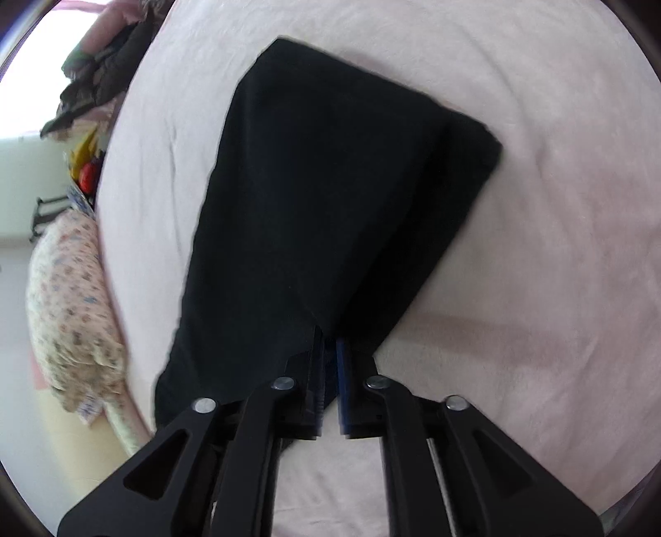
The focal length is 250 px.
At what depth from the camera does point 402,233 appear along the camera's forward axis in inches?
4.48

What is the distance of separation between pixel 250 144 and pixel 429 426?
184 mm

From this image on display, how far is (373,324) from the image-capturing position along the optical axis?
0.410ft

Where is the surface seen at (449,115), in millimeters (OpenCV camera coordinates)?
(56, -73, 95)

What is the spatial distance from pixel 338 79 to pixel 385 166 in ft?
0.225

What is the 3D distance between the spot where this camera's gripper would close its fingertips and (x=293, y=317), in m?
0.035

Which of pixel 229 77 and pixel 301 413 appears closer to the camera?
pixel 301 413

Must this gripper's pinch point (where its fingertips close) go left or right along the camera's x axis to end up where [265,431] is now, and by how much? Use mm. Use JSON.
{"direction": "left", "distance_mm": 18}

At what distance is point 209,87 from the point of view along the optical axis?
202 mm

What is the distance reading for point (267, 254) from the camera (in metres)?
0.158

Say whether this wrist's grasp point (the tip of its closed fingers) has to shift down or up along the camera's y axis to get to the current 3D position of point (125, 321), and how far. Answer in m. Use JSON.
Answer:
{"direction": "down", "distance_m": 0.096}

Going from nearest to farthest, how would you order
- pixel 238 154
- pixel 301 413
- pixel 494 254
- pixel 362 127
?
pixel 301 413
pixel 494 254
pixel 362 127
pixel 238 154

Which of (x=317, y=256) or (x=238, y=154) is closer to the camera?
(x=317, y=256)

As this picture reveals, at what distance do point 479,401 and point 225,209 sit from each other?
8.09 inches

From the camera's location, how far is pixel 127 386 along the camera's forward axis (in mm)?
607

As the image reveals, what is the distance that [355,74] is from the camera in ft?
0.376

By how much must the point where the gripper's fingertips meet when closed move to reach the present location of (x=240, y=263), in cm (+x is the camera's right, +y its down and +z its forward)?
(-6.5, -4.1, 4.3)

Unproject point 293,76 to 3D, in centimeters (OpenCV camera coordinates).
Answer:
(-2.5, -12.8, 13.2)

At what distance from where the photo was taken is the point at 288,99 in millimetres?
135

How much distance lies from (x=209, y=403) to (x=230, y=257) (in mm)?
129

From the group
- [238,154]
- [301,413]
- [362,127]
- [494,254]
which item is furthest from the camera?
[238,154]

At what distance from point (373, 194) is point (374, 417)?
9.2 centimetres

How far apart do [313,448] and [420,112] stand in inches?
9.21

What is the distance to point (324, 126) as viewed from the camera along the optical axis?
0.126 metres

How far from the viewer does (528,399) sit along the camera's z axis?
0.085 m

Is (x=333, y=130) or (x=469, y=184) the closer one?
(x=469, y=184)

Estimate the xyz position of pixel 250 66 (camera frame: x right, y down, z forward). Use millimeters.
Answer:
(-68, -173, 157)
